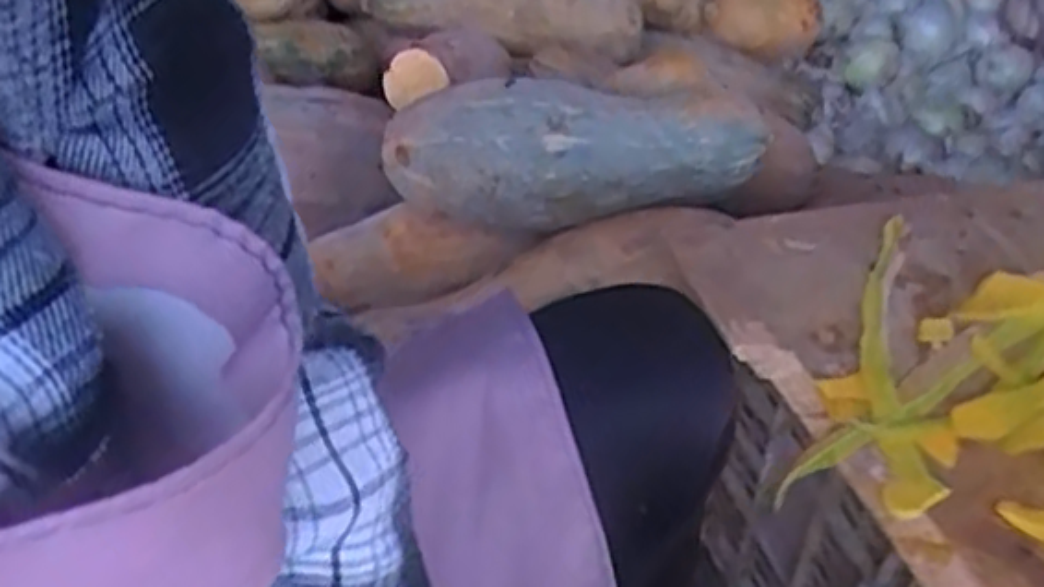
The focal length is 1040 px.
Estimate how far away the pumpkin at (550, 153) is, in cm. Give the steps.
Edges: (384, 138), (756, 170)
Actual size: about 32.8 cm
Apparent size = sqrt((756 - 384)^2 + (170 - 138)^2) = 373 px
Depth = focal length * actual size / apparent size = 1040 * 32.8 / 373 = 91.5 cm
